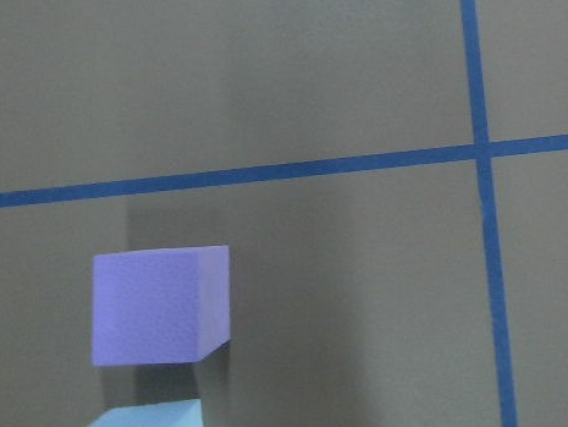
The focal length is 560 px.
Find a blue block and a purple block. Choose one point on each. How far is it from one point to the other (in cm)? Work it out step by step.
Blue block: at (166, 426), depth ≈ 32.1 cm
Purple block: at (161, 304), depth ≈ 31.2 cm
Offset across the image ≈ 7.2 cm
Depth offset = 32.1 - 31.2 = 0.9 cm
Total distance = √(offset across the image² + depth offset²) = √(7.2² + 0.9²) = 7.3 cm
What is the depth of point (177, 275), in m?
0.313
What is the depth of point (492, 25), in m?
0.380
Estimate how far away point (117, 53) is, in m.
0.389
